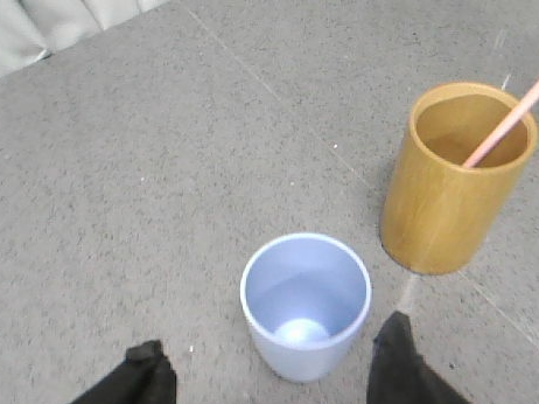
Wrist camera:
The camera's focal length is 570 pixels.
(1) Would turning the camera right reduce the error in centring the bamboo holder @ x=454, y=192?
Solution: Yes.
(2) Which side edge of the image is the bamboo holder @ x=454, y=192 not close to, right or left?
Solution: Left.
